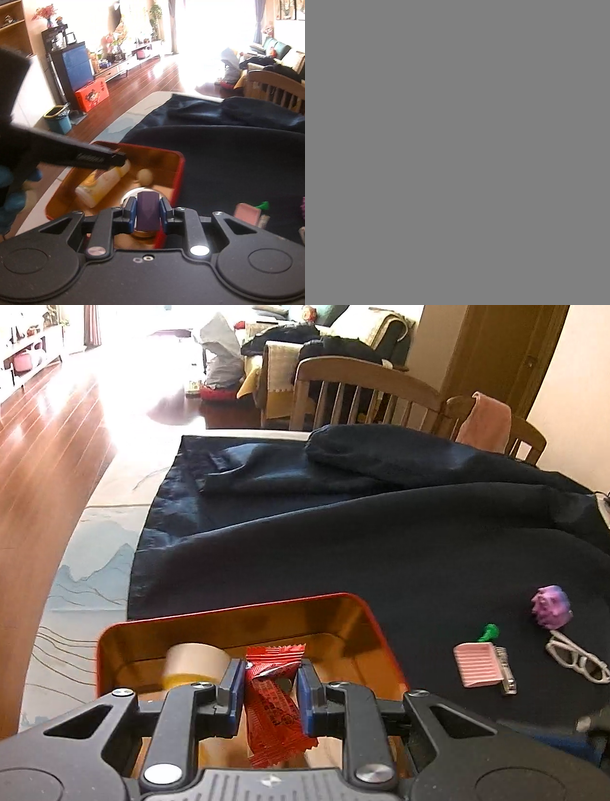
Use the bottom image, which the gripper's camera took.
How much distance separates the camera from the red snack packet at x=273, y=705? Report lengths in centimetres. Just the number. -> 13.4
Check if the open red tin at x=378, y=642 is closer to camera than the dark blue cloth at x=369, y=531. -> Yes.
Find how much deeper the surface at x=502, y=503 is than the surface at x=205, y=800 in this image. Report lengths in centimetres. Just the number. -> 41.1
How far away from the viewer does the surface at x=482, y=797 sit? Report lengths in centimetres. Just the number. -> 4.7
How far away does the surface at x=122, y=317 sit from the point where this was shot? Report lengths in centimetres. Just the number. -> 323.2
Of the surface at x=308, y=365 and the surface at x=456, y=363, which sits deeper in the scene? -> surface at x=456, y=363
